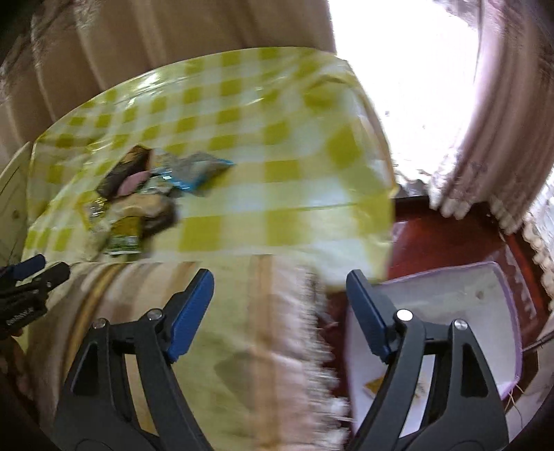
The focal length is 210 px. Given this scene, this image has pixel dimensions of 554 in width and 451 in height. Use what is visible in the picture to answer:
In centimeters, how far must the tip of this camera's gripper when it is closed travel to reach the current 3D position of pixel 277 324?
3.7

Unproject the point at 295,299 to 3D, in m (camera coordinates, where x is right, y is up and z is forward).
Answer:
(0.013, -0.063, 0.155)

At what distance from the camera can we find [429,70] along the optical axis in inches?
23.68

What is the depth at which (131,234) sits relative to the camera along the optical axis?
23.2cm

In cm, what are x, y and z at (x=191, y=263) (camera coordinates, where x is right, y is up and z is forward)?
(-7.7, -4.1, 17.3)

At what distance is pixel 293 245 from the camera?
9.61 inches

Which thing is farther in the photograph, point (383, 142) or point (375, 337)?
point (383, 142)

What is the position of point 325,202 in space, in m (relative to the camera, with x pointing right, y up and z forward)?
(0.063, 0.019, 0.284)

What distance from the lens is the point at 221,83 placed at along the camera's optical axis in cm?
48.8

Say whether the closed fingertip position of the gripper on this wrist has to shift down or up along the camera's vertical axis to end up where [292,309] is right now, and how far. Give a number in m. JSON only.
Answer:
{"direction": "down", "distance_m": 0.031}

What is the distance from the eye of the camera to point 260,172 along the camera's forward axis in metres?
0.332

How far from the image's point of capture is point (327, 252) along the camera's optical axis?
0.236 metres

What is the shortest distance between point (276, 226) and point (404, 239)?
0.964 metres

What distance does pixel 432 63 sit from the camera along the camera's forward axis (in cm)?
57.1

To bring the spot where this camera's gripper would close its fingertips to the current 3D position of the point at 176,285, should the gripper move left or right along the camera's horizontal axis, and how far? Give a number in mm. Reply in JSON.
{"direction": "left", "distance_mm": 83}

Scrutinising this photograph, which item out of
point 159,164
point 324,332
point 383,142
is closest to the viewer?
point 324,332

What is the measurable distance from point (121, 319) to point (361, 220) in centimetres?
28.0

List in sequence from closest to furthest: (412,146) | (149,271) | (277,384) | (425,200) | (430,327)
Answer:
1. (430,327)
2. (277,384)
3. (149,271)
4. (412,146)
5. (425,200)

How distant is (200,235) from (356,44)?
2.802 feet

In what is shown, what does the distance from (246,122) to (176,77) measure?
319mm

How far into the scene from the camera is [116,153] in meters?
0.437

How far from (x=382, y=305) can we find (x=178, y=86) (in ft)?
2.219

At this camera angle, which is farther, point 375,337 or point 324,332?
point 324,332

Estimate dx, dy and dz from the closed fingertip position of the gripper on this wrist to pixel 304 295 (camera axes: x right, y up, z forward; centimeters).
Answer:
(1.9, -2.6, 3.2)

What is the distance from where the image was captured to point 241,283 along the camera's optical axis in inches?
6.08

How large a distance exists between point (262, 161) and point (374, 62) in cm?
72.5

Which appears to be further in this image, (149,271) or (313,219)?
(313,219)
